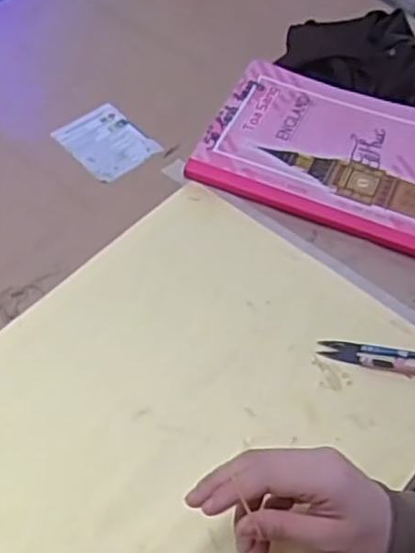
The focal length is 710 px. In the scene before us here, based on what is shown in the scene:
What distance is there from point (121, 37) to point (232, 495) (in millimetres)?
609

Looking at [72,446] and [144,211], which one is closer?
[72,446]

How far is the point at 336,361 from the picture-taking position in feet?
1.821

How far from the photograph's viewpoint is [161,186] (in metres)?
0.656

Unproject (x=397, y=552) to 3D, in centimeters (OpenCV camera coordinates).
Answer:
(11.6, 16.9, 42.2)

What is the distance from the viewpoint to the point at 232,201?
654mm

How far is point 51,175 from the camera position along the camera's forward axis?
26.52 inches

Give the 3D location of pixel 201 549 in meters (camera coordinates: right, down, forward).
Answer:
(-0.004, 0.184, 0.465)

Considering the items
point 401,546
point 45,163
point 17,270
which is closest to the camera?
point 401,546

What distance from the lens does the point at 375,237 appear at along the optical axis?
62.7 centimetres

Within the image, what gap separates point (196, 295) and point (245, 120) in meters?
0.201

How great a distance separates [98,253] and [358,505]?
308mm

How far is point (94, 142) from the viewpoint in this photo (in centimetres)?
68.5

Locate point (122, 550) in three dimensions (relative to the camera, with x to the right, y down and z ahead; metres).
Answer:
(-0.057, 0.184, 0.463)

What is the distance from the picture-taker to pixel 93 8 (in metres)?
0.844

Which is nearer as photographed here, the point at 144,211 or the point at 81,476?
the point at 81,476

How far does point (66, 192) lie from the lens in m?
0.659

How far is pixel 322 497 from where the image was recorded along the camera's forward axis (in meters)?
0.409

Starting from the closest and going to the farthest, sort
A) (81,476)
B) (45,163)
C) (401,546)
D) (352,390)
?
(401,546) → (81,476) → (352,390) → (45,163)

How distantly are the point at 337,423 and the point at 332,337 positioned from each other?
75mm

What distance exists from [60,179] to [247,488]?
37.4 cm

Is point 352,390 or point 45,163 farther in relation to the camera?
point 45,163

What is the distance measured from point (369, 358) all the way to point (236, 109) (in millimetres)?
286
